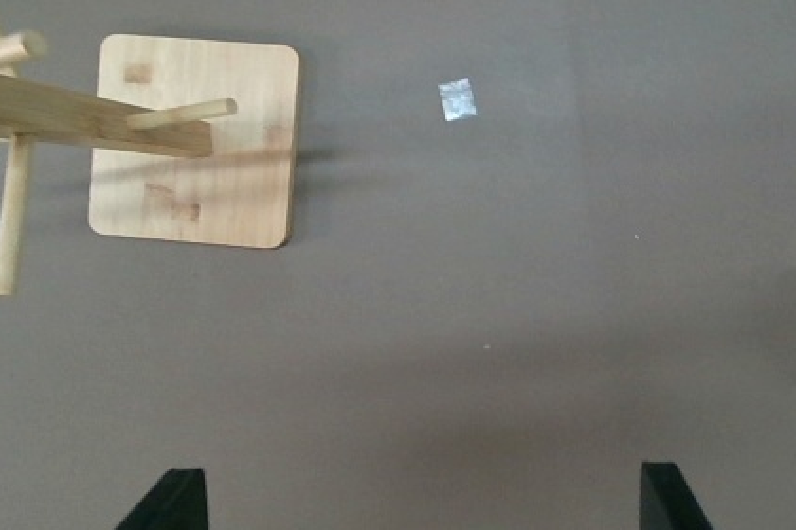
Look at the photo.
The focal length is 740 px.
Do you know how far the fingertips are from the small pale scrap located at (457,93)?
About 43.7 cm.
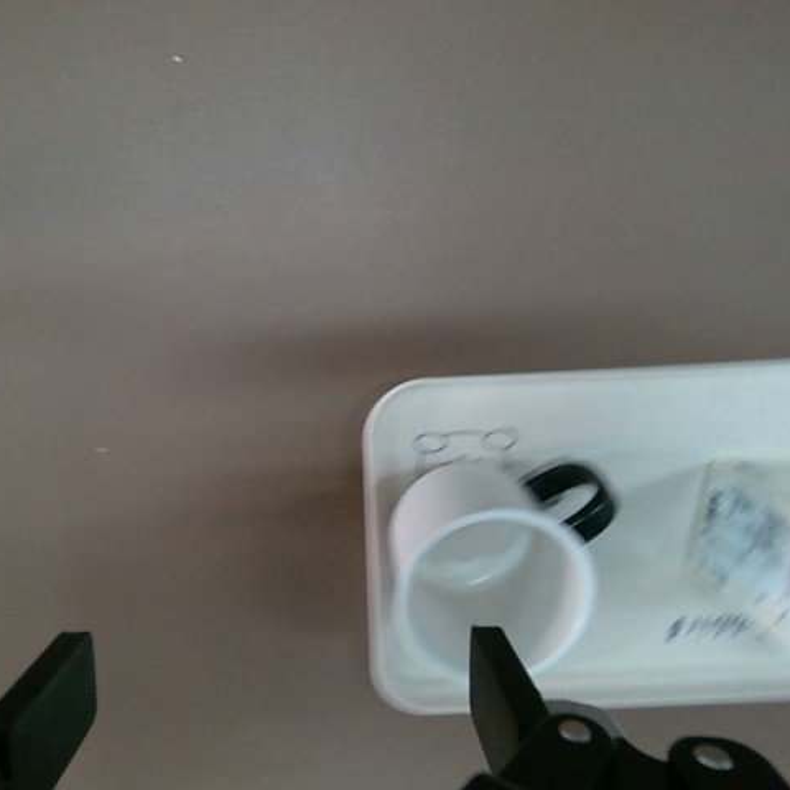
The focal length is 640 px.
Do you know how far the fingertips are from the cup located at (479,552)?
About 25.3 cm.
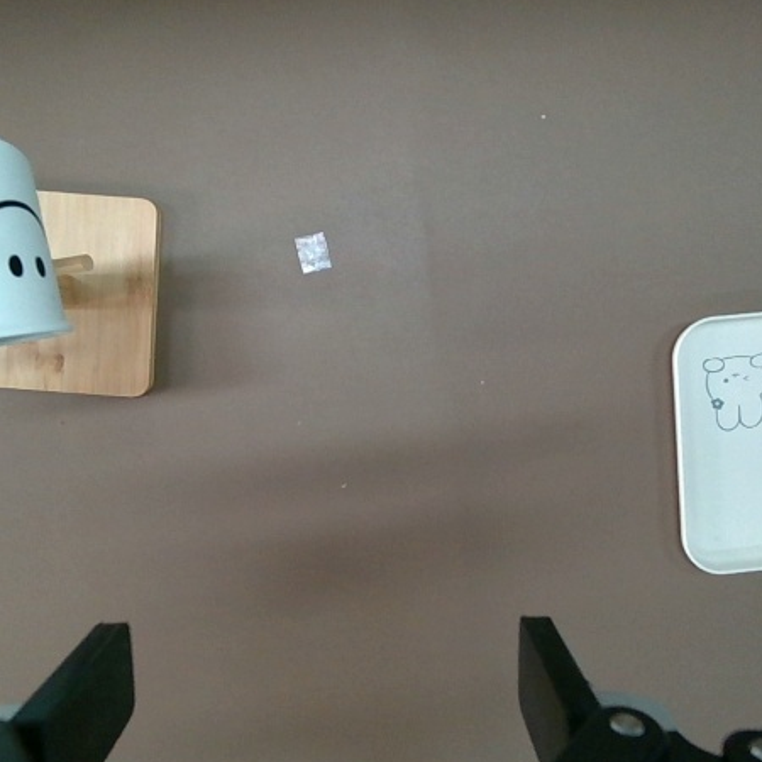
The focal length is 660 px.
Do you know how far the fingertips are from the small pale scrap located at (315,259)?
About 40.9 cm.
